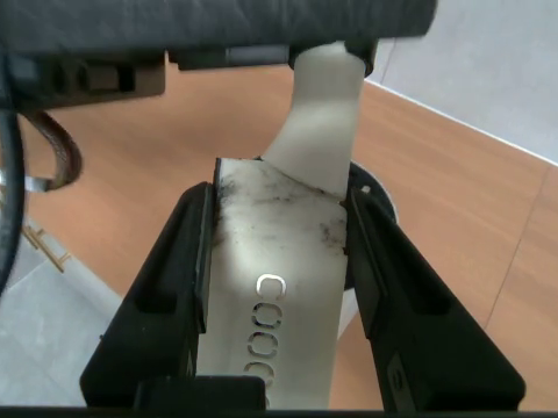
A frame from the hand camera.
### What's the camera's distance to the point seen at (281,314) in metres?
0.120m

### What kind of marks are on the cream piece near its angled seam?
dark smudges and scuffs

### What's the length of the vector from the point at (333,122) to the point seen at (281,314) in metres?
0.064m

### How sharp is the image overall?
somewhat soft and blurry

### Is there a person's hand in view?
No, there's no hand visible.

